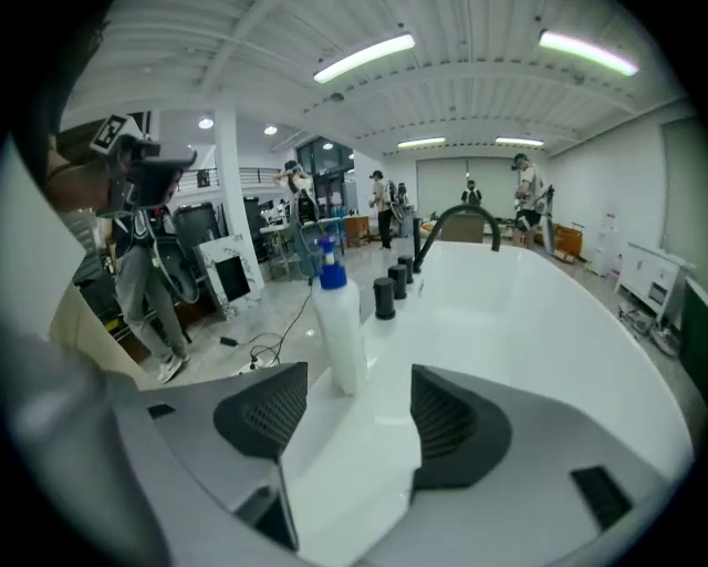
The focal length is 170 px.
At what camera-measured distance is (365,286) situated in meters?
2.082

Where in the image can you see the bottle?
[339, 328]

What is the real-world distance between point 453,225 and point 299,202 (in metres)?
1.831

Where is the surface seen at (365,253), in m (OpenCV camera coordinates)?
(0.185, -0.684, 3.634)

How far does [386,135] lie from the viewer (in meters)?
3.529

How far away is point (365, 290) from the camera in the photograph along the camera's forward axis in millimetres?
1979

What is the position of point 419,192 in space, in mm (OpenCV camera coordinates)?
(2244, -3301, 5357)

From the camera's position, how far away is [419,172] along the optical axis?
5034 millimetres

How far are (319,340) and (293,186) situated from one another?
5.965ft

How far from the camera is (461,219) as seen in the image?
1559 mm

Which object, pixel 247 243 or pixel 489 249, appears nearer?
pixel 489 249

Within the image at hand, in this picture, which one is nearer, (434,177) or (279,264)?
(279,264)

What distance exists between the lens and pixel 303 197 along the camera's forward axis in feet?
6.279

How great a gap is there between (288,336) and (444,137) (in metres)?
4.982

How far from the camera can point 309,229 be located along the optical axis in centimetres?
216.5

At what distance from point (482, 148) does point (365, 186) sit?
14.142 feet

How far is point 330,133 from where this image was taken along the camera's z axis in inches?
120.38

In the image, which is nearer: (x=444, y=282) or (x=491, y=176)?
(x=444, y=282)
